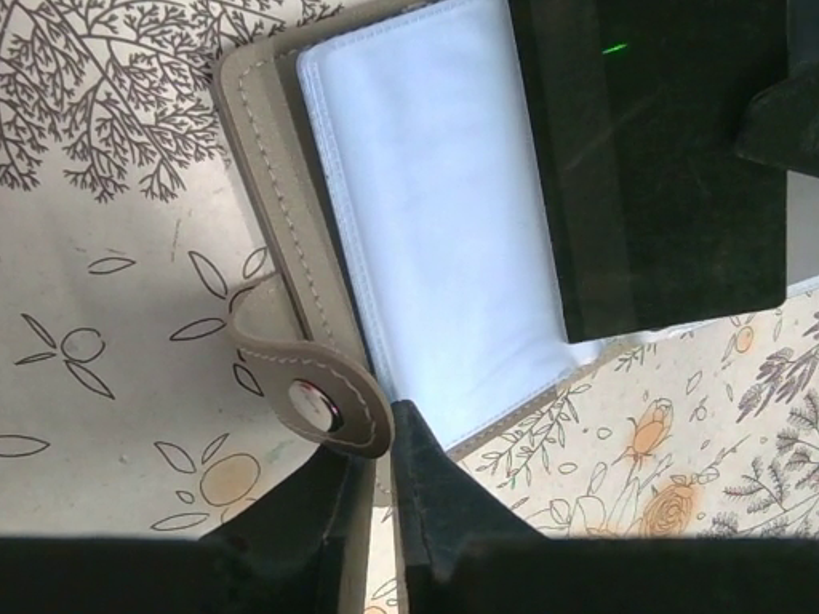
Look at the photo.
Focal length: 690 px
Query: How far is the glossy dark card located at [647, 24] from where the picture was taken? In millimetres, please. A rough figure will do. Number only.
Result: 140
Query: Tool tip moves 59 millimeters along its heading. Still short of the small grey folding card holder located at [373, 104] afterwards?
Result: no
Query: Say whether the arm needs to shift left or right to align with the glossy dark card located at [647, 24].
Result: right
